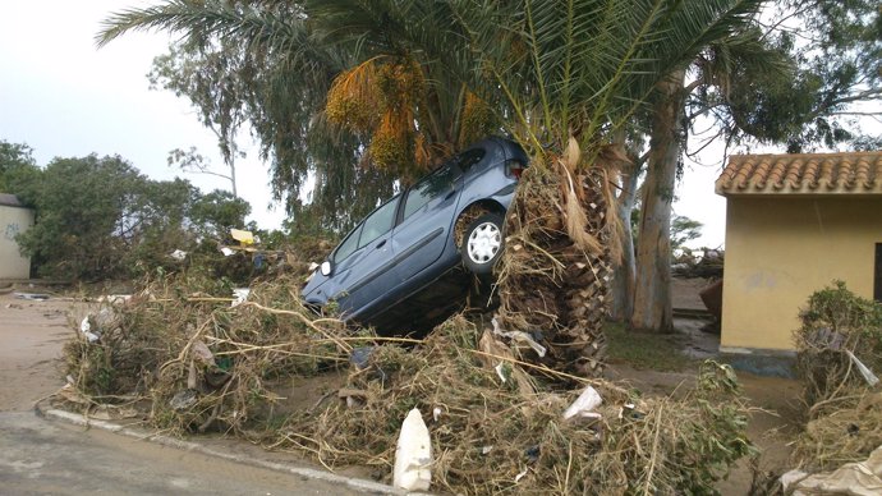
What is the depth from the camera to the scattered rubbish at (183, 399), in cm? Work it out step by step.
Edge pixels: (170, 406), (197, 393)
Physical size across the line of sight ≈ 28.1 cm
Size in pixels = √((197 − 170)² + (406 − 393)²) = 30 px
Focal length ≈ 760 px
Depth = focal length × physical size ÷ size in pixels = 760 × 28.1 ÷ 30 = 711.9 cm
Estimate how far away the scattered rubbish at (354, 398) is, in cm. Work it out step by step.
Edge pixels: (337, 396), (367, 396)
Physical size across the line of sight ≈ 25.9 cm
Size in pixels = 367 − 337 = 30 px
Depth = focal length × physical size ÷ size in pixels = 760 × 25.9 ÷ 30 = 656.1 cm
